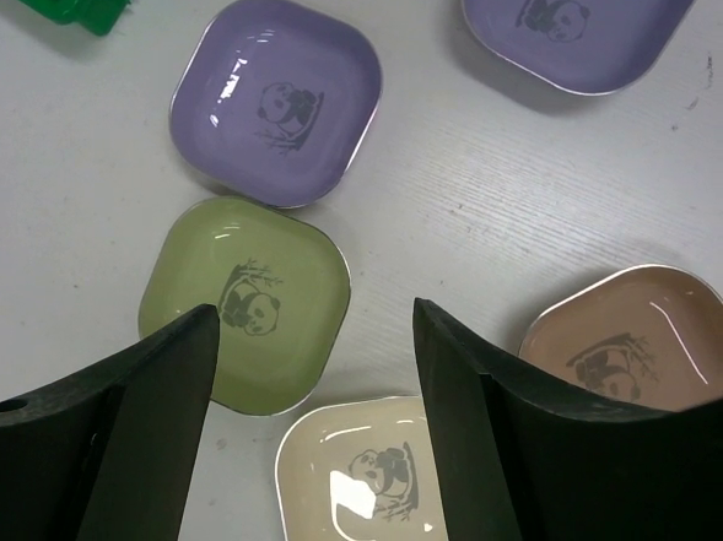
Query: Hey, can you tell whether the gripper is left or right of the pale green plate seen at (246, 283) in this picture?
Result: Right.
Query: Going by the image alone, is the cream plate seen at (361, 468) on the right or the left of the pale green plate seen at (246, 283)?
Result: Right.
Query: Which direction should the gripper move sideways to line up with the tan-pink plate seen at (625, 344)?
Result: Right.
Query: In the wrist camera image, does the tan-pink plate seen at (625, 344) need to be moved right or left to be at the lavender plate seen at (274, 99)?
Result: Left.
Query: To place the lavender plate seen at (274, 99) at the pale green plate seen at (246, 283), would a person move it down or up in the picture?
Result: Down.
